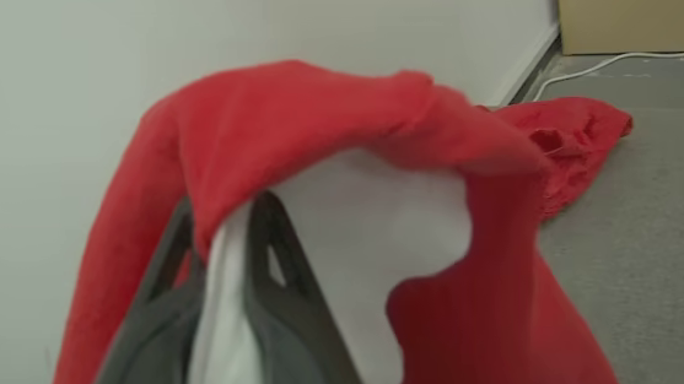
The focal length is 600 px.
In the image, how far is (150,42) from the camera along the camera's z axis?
49.3 cm

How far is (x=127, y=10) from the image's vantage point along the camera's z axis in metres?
0.472

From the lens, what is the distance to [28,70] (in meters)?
0.404

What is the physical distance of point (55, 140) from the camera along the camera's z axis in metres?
0.428

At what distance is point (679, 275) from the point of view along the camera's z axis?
1.391 feet

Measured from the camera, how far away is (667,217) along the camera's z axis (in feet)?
1.589

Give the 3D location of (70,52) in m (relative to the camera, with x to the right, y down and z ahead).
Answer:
(-0.212, -0.110, 0.432)

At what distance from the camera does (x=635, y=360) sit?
0.371m

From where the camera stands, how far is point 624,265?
0.444 meters

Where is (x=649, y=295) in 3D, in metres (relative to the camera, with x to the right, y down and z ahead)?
(0.183, 0.062, 0.412)

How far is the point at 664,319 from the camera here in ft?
1.288

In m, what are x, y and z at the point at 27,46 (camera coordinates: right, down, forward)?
(-0.232, -0.108, 0.403)
